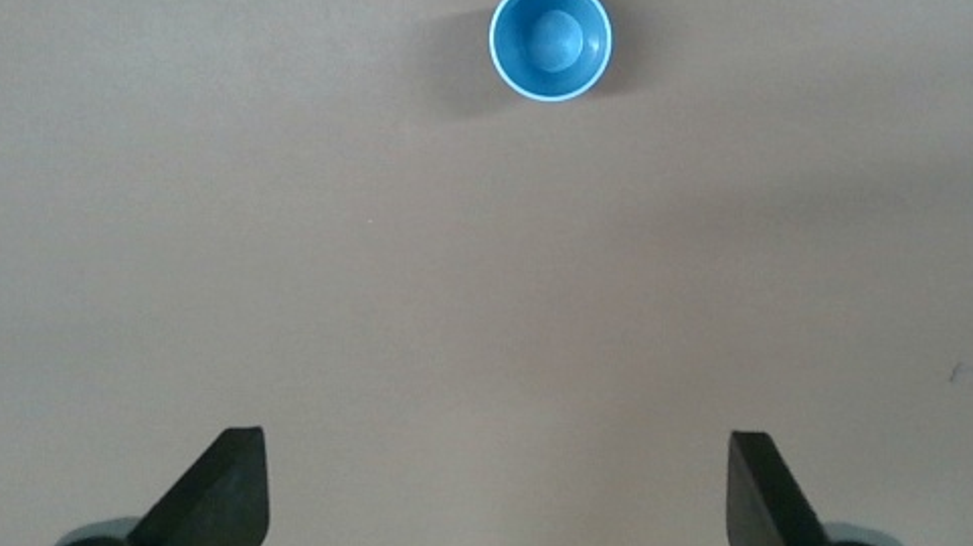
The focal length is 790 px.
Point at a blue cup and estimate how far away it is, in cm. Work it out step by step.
Position in the image: (551, 31)
Opposite edges: (490, 39), (611, 39)
Size in pixels = 611 - 490 = 121 px
True size ≈ 8.7 cm
Depth = focal length × true size / size in pixels = 790 × 8.7 / 121 = 56.8 cm
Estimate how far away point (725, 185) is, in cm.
62.2
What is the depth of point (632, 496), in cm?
66.9
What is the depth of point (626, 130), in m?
0.61
